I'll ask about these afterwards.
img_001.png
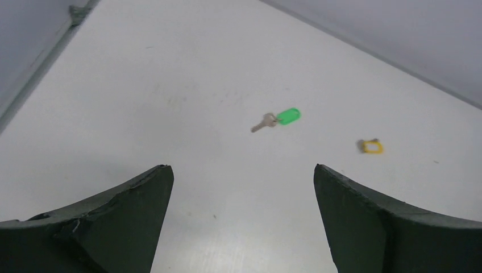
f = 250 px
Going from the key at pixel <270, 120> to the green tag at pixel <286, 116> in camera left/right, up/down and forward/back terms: 2.9 centimetres to the right, 0.7 centimetres up and 0.8 centimetres forward.
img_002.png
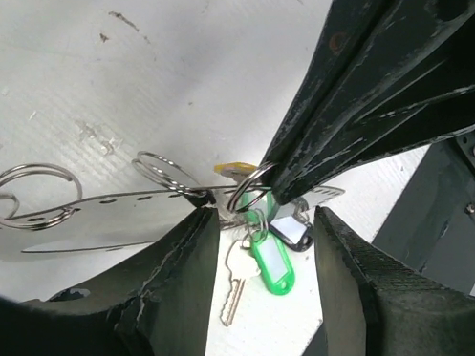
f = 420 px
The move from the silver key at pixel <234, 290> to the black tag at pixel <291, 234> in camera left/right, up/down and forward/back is 3.8 centimetres to the right, 3.4 centimetres up and 2.2 centimetres forward.
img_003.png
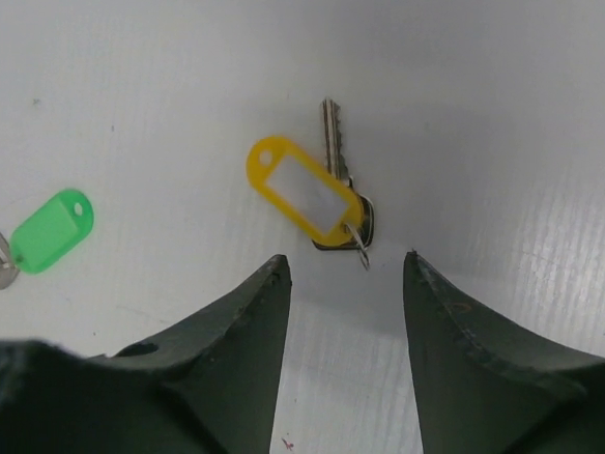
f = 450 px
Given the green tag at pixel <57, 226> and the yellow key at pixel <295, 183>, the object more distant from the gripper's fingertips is the green tag.
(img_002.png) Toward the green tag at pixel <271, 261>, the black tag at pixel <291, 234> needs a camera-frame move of 1.4 centimetres to the left, 1.8 centimetres down and 0.9 centimetres back.
